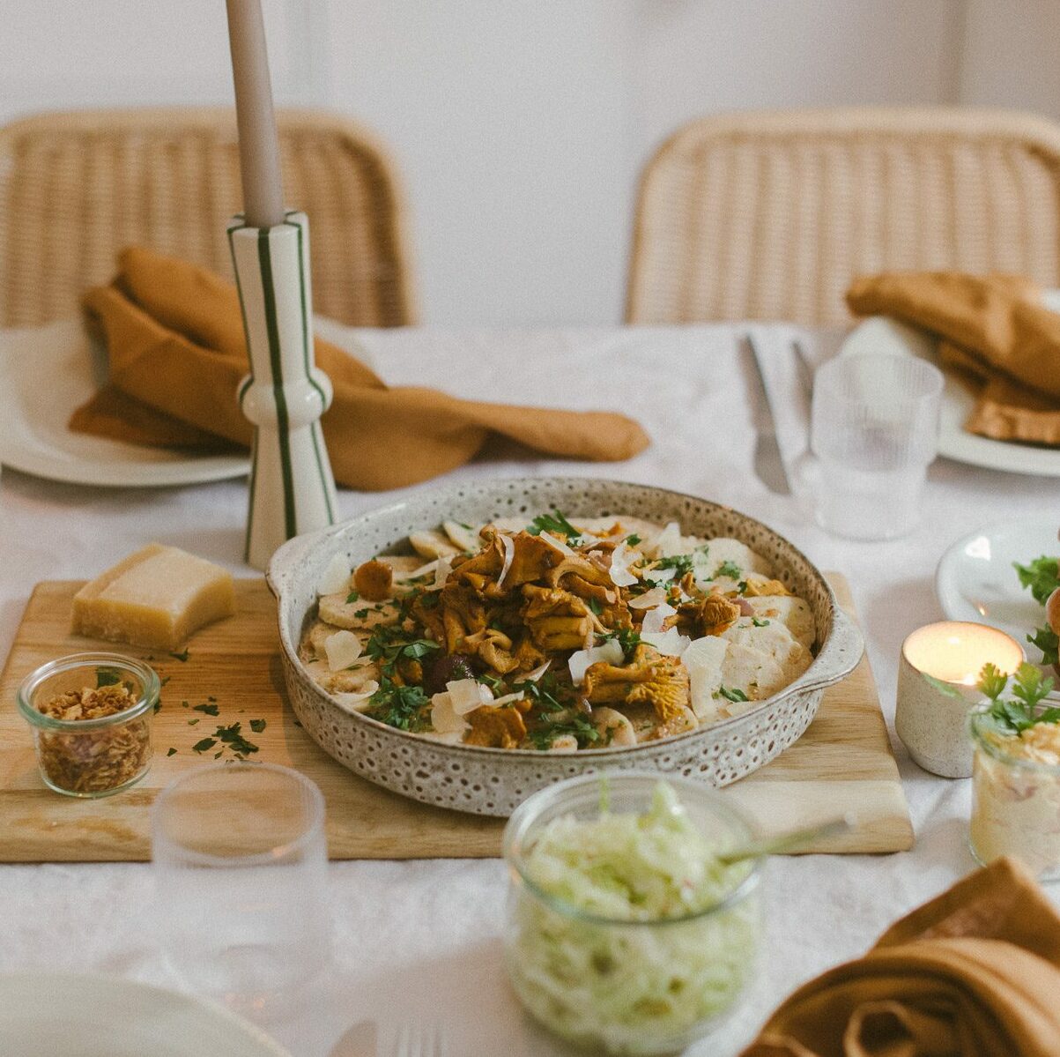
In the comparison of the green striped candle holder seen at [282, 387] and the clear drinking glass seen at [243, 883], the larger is the green striped candle holder.
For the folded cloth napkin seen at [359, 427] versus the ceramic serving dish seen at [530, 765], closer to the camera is the ceramic serving dish.
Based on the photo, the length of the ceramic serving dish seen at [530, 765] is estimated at 28 cm.
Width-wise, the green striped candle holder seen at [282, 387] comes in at 5 cm.
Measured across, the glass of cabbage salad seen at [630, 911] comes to 11 cm.
